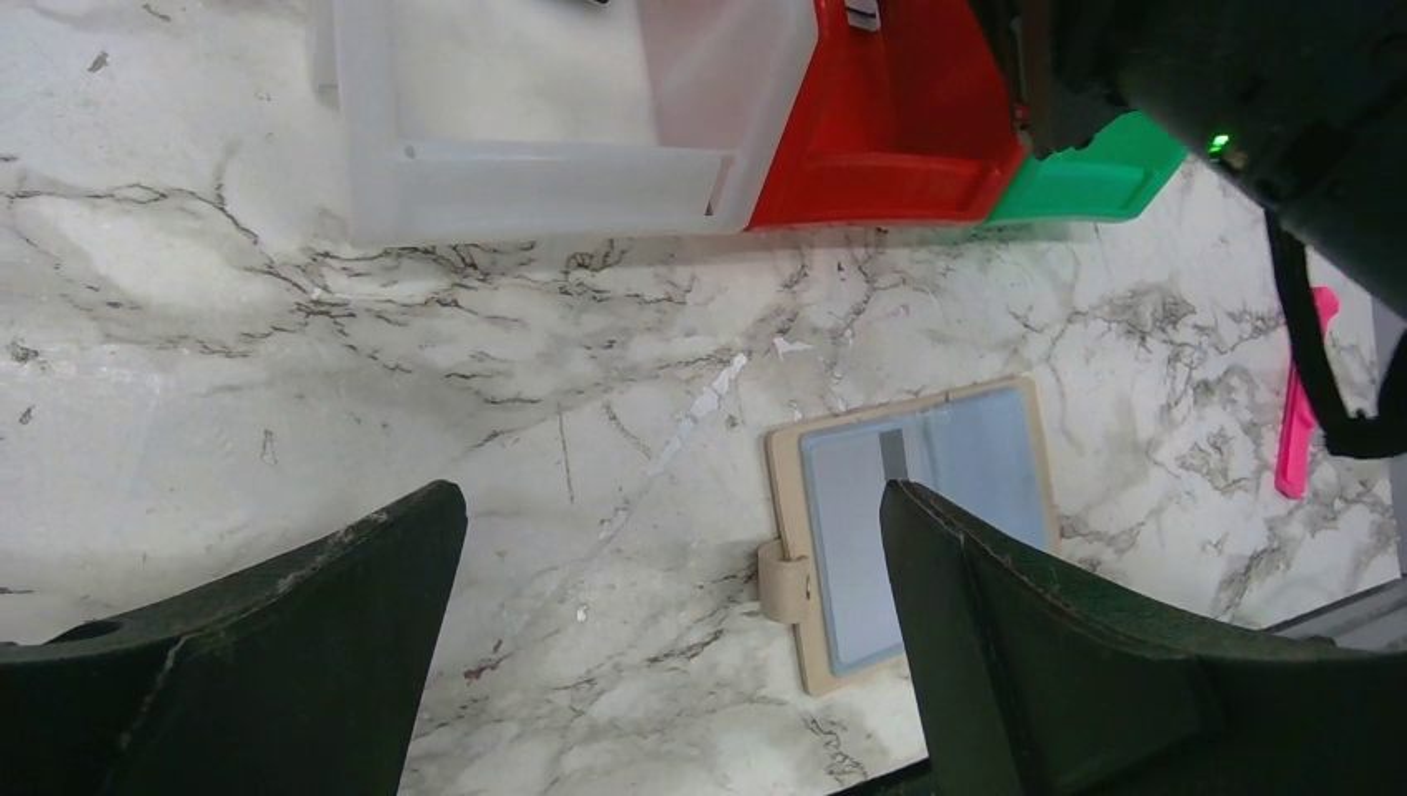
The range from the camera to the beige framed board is 32.9 cm.
